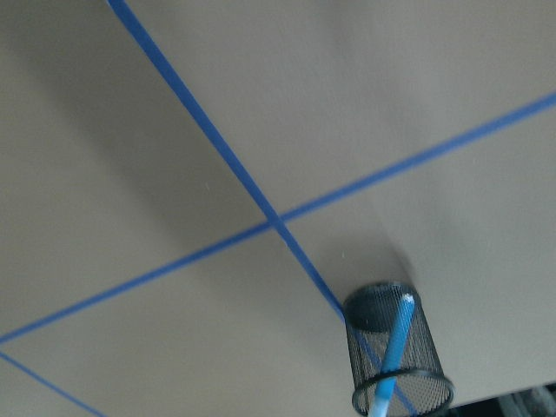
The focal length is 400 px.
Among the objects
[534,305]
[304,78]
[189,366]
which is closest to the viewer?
[304,78]

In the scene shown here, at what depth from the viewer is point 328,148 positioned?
1.091ft

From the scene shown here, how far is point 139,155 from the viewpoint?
333mm

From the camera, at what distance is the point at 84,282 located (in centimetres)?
39.9

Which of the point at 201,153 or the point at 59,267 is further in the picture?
the point at 59,267

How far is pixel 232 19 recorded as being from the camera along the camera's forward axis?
28.5 cm

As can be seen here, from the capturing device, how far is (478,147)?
13.12 inches

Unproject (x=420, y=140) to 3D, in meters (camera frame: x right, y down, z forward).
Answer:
(0.117, -0.055, 0.330)

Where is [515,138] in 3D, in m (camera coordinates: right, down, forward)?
(0.196, -0.057, 0.330)

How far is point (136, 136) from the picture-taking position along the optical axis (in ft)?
1.068

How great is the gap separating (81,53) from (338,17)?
7.45 inches

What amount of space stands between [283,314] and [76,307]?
21.6 cm

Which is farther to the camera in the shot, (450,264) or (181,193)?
(450,264)

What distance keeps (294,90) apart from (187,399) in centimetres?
39.0

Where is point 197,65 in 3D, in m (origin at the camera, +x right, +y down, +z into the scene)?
(-0.060, -0.106, 0.300)

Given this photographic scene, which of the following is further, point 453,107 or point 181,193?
point 181,193

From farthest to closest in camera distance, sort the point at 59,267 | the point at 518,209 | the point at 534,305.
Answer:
the point at 534,305 > the point at 59,267 > the point at 518,209

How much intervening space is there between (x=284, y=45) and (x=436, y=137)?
144 millimetres

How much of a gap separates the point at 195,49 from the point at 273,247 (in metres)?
0.184

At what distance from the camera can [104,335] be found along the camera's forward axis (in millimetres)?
437

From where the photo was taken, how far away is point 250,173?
34.2 cm

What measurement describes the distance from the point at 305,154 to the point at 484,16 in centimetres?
16.3

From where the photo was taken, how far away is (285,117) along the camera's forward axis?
32.0 centimetres
